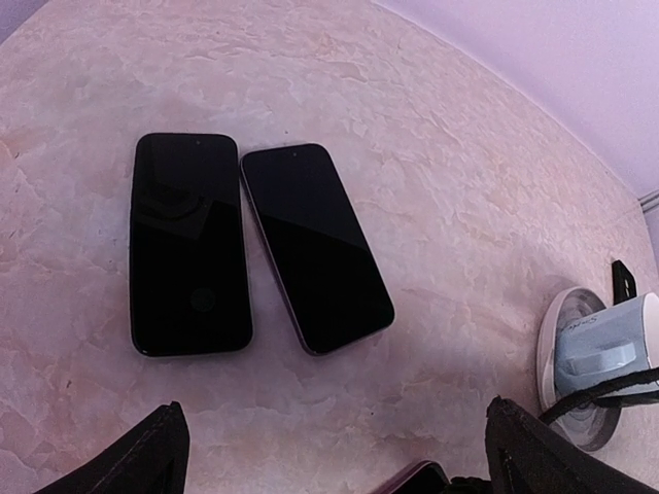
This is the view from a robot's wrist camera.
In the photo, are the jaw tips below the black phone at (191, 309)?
Yes.
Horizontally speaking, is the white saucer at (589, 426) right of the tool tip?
Yes.
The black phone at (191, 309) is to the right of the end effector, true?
No.
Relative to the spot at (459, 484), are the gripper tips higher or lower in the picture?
Higher.
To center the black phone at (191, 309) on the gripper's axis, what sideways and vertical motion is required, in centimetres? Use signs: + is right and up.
(-8.1, -3.1)
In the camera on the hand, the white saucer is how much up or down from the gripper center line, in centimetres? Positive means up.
-21.9
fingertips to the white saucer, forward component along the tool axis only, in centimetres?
11.4
